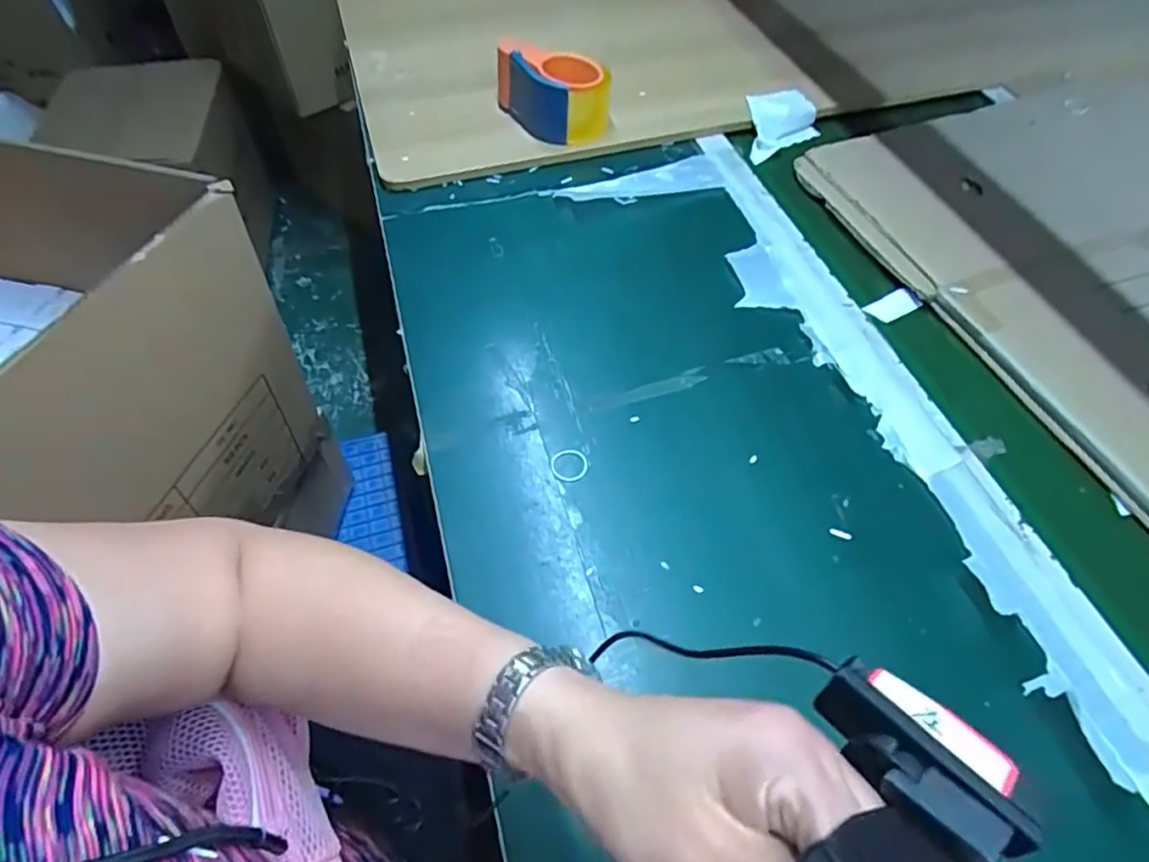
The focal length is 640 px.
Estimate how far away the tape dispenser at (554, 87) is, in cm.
80.1
